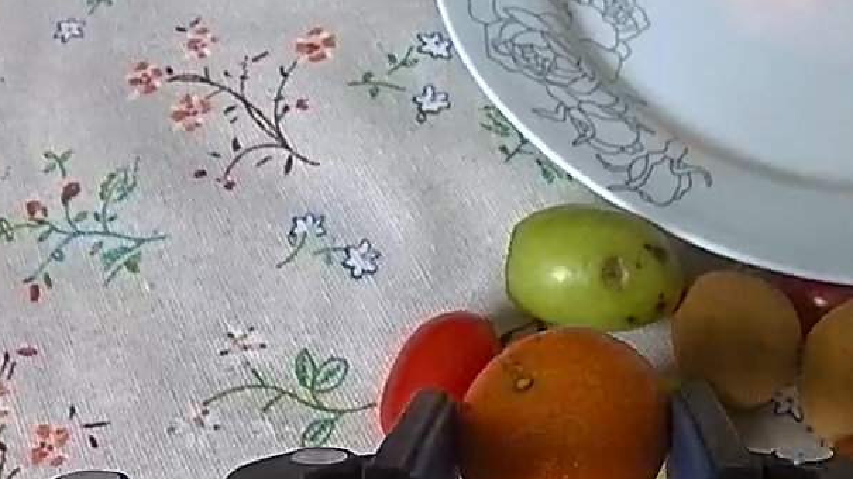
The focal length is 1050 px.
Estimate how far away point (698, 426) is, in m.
0.13
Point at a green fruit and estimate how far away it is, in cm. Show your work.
Pixel: (591, 268)
Endpoints: (505, 260), (685, 274)
Span in pixels = sqrt((685 - 505)^2 + (274 - 260)^2) = 181 px
Physical span ≈ 3.7 cm
Depth = focal length * physical span / span in pixels = 1050 * 3.7 / 181 = 21.5 cm
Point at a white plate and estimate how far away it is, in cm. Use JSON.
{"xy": [551, 30], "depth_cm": 26.2}
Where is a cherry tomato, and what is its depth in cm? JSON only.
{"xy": [433, 359], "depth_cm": 20.1}
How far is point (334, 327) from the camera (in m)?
0.22
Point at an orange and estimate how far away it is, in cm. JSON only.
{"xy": [564, 433], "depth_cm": 14.1}
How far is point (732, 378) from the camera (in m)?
0.20
